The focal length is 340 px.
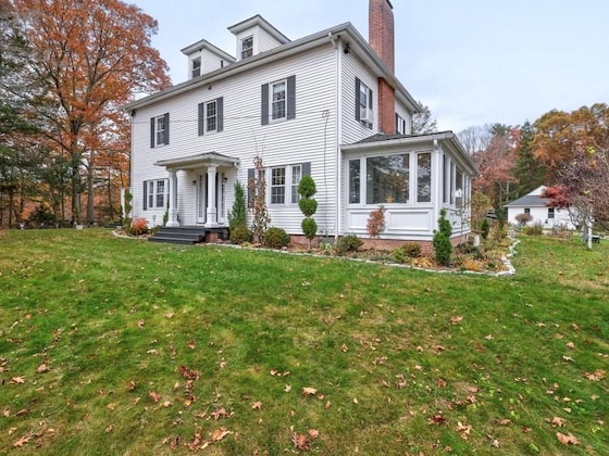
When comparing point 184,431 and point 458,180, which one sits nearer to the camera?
point 184,431

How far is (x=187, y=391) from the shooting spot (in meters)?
3.20

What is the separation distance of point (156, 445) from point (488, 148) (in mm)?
43294

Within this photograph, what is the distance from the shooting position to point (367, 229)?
10452mm

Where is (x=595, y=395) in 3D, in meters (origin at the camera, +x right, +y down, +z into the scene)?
(2.88, 1.66, 3.35)

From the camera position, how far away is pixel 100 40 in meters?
19.8

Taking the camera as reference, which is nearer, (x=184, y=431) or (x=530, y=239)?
(x=184, y=431)

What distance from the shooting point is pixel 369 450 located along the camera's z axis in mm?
2606

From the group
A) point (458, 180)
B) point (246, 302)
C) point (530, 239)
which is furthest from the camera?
point (530, 239)

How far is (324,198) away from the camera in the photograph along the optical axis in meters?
11.1

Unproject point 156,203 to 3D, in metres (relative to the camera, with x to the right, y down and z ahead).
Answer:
(-7.11, -1.18, 16.11)

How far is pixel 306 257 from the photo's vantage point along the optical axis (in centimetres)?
877

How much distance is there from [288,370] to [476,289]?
13.4 feet

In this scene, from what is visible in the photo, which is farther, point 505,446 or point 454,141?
point 454,141

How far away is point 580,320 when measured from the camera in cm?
487

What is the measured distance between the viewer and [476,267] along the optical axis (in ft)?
26.3

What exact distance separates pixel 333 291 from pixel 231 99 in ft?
33.6

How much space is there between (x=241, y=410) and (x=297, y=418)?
496 mm

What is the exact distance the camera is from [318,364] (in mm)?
3672

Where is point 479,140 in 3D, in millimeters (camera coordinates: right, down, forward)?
(21364, -10732, 41264)

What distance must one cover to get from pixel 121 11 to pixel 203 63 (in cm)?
824

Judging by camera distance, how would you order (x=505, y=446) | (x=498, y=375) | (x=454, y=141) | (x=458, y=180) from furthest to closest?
(x=458, y=180) → (x=454, y=141) → (x=498, y=375) → (x=505, y=446)

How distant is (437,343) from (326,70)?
9309 millimetres
